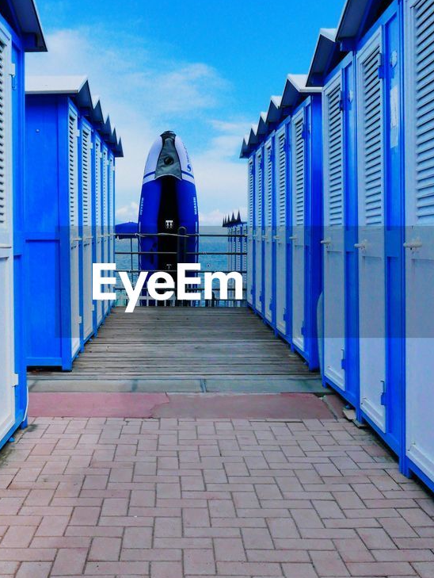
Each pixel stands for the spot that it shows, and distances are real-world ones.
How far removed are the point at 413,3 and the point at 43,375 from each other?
4.40 m

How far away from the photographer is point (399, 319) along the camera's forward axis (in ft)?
12.9

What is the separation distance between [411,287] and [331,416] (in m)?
1.61

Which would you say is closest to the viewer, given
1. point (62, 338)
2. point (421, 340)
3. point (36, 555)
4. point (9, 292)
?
point (36, 555)

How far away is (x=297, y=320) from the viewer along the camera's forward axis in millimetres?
7187

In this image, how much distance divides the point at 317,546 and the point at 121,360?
175 inches

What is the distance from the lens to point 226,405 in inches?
211

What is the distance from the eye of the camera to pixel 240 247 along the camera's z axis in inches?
541

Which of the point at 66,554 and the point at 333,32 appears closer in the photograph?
the point at 66,554

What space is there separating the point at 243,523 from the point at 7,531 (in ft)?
3.43

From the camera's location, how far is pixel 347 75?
4.99 metres

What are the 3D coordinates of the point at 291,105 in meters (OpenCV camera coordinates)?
(0.76, -1.90, 7.25)

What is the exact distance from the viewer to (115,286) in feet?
35.7

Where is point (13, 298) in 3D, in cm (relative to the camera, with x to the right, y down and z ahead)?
(-131, 6, 441)

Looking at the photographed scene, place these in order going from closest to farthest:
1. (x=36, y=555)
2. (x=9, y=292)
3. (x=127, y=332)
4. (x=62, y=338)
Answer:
(x=36, y=555), (x=9, y=292), (x=62, y=338), (x=127, y=332)

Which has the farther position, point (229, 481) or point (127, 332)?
point (127, 332)

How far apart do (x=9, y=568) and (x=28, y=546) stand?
0.68ft

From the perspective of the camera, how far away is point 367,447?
4362 mm

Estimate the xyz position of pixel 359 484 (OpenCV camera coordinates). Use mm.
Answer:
(738, 1016, 3696)

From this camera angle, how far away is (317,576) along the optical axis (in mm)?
2681

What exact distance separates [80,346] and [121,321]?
2776mm

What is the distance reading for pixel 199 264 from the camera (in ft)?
44.1

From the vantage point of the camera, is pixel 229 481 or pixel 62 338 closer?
pixel 229 481
